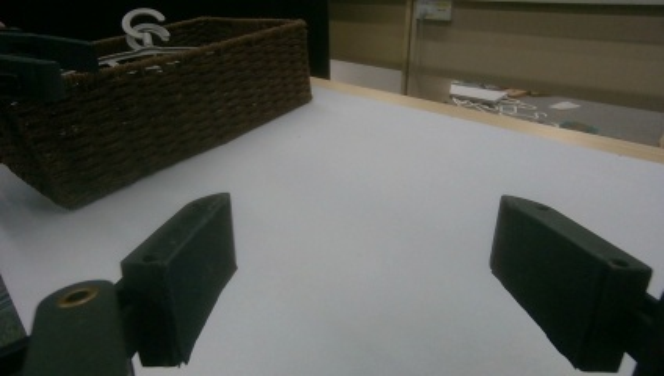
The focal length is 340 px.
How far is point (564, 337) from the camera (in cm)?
7.5
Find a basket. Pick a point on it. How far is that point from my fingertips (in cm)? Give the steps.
Where the fingertips would meet: at (358, 208), depth ~ 11.2 cm
Basket: at (157, 101), depth ~ 37.1 cm
Forward = object depth - fingertip depth = 37.1 - 11.2 = 25.9 cm
Right of the fingertips ~ -19.9 cm
Down from the fingertips ~ -10.2 cm
Total distance = sqrt(forward**2 + right**2 + down**2) = sqrt(25.9**2 + (-19.9)**2 + (-10.2)**2) = 34.2 cm
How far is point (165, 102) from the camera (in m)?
0.377
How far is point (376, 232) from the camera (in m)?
0.295
